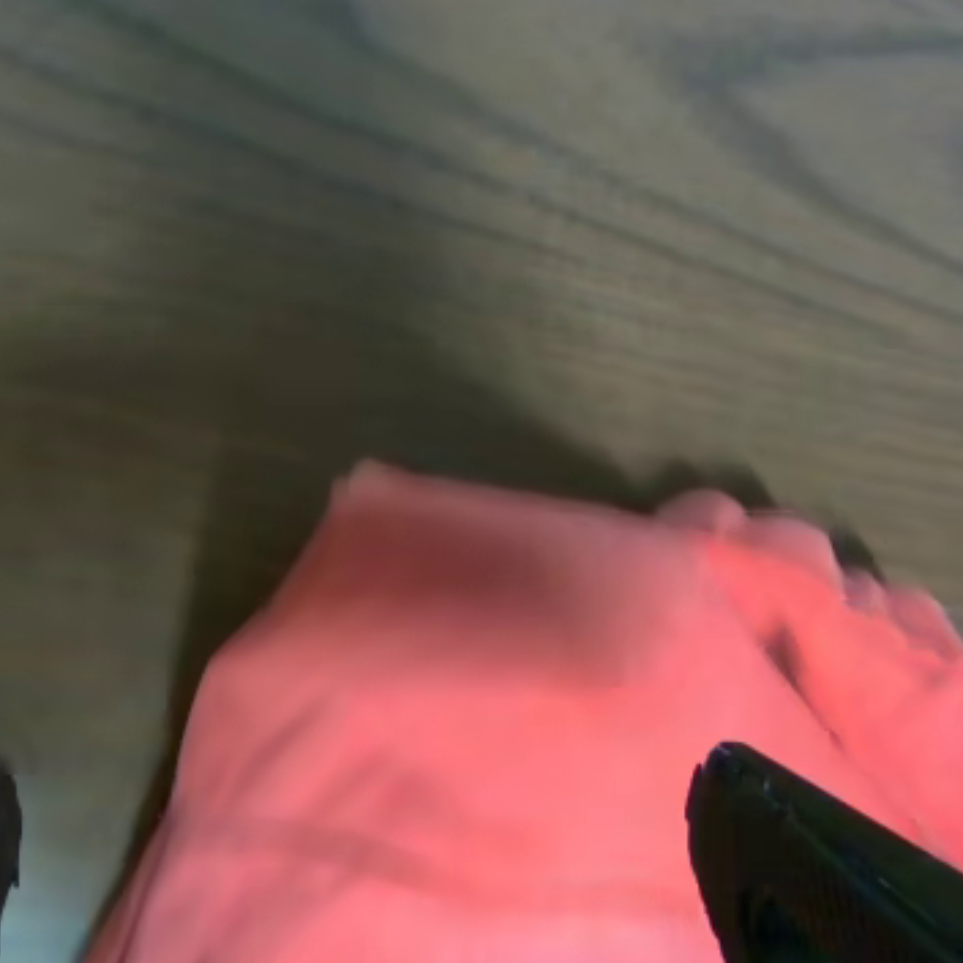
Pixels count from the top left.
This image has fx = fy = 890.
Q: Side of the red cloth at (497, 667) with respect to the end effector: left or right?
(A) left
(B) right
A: (B) right
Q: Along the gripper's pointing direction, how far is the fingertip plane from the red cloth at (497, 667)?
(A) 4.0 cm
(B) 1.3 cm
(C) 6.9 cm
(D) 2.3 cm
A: (C) 6.9 cm
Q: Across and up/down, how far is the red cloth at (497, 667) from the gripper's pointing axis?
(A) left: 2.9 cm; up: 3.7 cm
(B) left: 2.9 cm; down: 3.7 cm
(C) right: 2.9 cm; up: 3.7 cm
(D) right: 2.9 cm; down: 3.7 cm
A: (D) right: 2.9 cm; down: 3.7 cm
